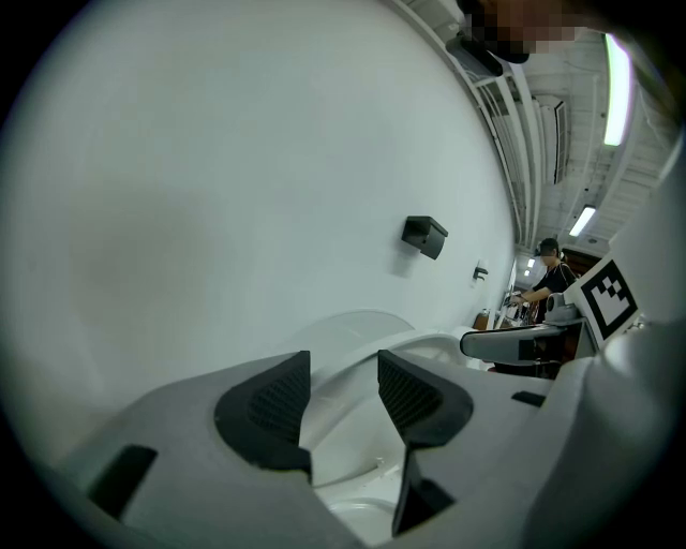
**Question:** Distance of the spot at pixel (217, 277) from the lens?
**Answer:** Approximately 320 mm.

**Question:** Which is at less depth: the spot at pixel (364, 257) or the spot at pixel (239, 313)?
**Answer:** The spot at pixel (239, 313).

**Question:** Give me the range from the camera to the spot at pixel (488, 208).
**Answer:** Approximately 1148 mm.

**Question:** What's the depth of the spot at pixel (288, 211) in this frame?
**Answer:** Approximately 371 mm.

